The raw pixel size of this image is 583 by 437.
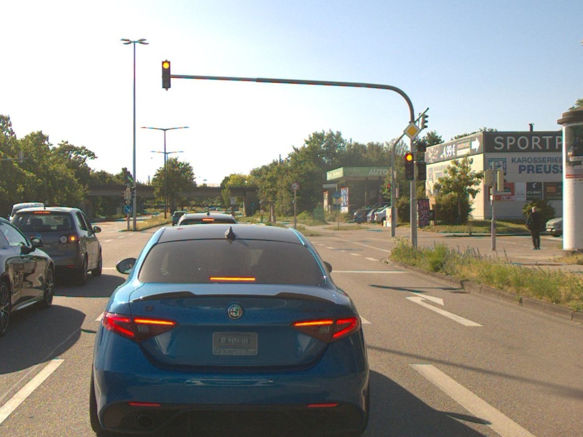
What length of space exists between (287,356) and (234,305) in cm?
44

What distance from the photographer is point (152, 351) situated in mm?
4560

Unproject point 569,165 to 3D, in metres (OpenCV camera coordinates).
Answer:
(8.16, -1.51, 23.61)

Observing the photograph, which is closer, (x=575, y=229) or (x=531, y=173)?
(x=575, y=229)

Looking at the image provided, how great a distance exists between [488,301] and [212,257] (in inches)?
427

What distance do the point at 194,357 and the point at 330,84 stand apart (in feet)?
68.8

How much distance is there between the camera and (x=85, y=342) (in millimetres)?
8880

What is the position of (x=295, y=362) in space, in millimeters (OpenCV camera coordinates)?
(19, 809, 4590)

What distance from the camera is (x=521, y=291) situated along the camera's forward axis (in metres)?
14.9

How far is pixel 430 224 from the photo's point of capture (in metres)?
57.5

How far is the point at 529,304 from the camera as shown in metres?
14.0

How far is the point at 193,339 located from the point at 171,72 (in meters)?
20.4

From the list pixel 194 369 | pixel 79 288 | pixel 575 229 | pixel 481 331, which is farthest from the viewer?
pixel 575 229

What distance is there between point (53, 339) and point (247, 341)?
526 centimetres

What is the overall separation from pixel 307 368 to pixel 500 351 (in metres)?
5.16

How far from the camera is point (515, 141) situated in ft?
186

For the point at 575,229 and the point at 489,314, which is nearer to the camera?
the point at 489,314

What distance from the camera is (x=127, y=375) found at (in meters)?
4.45

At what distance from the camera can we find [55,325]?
33.7 feet

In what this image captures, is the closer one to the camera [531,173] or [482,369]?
[482,369]

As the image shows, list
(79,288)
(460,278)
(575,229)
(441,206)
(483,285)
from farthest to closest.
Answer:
(441,206), (575,229), (460,278), (483,285), (79,288)

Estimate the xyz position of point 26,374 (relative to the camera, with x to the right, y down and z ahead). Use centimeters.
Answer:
(-248, 140, 712)

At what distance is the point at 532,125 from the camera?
57.0 m
